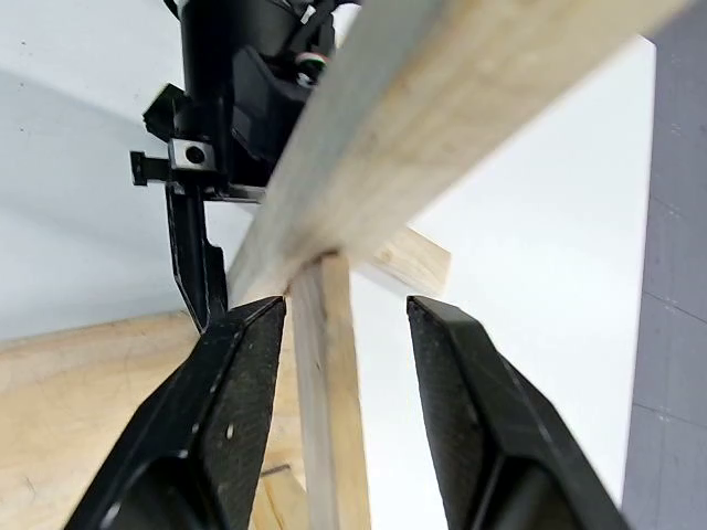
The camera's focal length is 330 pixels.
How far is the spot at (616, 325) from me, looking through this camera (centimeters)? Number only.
33.9

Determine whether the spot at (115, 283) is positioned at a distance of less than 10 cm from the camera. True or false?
false

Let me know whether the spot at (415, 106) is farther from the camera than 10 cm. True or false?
false

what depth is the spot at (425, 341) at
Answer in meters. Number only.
0.089

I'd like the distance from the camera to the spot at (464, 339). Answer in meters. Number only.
0.069

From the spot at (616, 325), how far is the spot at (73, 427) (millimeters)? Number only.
455

